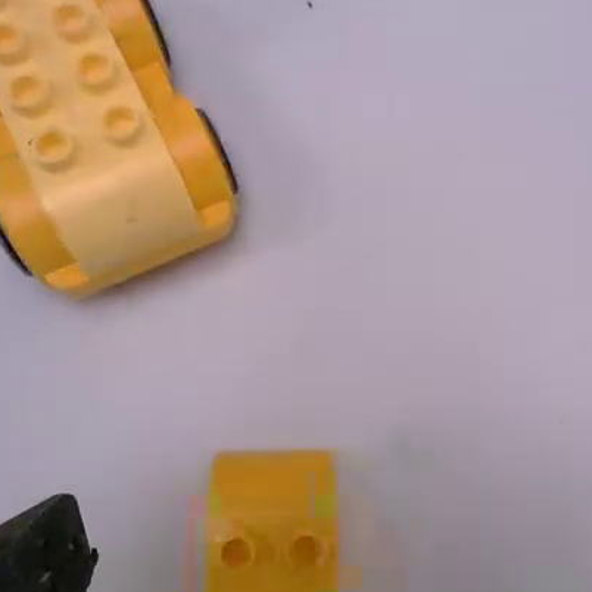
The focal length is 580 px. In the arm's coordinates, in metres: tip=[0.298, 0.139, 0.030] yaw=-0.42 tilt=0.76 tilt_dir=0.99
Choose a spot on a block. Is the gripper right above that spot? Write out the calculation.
Block: pixel (270, 551)
Going straight down, the gripper lands at: (341, 513)
Offset right in the image ≈ -0.017 m
Offset up in the image ≈ -0.008 m
Image right, in the arm's axes = (cos(yaw), sin(yaw)) = (cos(-0.42), sin(-0.42)) = (0.913, -0.408)
Image up, in the arm's axes = (-sin(yaw), cos(yaw)) = (0.408, 0.913)
Move = offset right · image right + offset up · image up = -0.017 · (0.913, -0.408) + (-0.008) · (0.408, 0.913) = (-0.019, 0.000) m
New position = tip + move = (0.298, 0.139) + (-0.019, 0.000) = (0.279, 0.139) m
Length of the move = √((-0.019)² + 0.000²) = 0.019 m
Lined up (within 0.02 m)? 0.019 < 0.02, so yes
